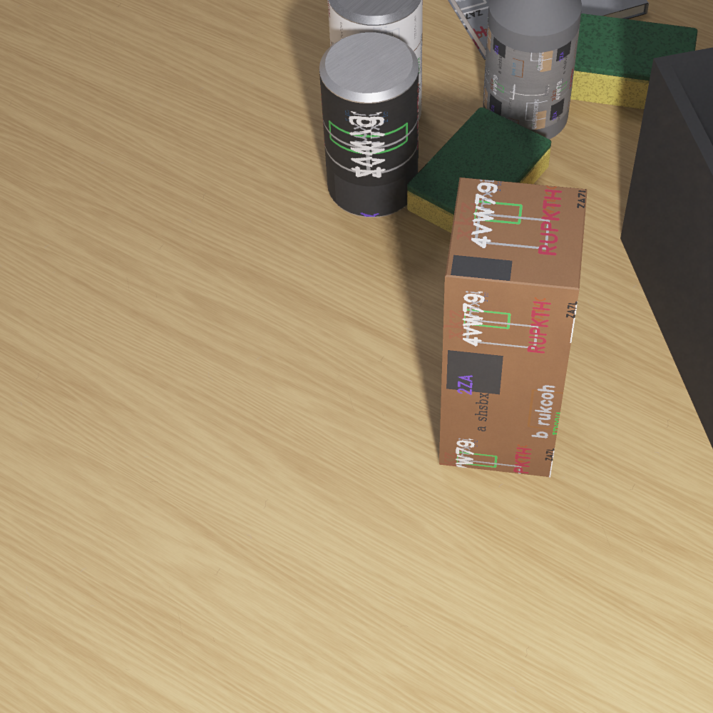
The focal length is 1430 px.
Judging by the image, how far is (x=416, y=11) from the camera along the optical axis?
3.228 ft

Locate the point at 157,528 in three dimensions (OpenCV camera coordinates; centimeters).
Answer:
(-12.3, 10.7, 88.7)

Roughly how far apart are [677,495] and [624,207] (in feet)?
0.778

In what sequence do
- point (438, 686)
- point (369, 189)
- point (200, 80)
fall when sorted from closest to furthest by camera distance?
point (438, 686) < point (369, 189) < point (200, 80)

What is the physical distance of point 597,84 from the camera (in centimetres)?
107.0

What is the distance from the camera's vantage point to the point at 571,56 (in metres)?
1.013

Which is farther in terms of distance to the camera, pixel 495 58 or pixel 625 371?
pixel 495 58

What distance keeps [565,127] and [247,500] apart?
0.388 m

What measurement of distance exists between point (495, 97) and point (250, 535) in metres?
0.378

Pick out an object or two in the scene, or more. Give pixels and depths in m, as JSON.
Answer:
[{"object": "can", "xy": [370, 122], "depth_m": 0.946}, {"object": "box", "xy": [508, 323], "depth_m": 0.776}]

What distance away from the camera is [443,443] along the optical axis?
0.886m

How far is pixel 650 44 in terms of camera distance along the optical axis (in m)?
1.071

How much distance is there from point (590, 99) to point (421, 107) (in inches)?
5.08

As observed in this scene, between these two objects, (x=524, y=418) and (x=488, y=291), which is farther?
(x=524, y=418)

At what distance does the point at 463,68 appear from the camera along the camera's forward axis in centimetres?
111.4

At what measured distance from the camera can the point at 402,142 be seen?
97.2 cm

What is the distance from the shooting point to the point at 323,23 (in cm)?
114.9

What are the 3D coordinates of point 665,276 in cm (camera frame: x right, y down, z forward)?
(20.1, -5.2, 93.1)
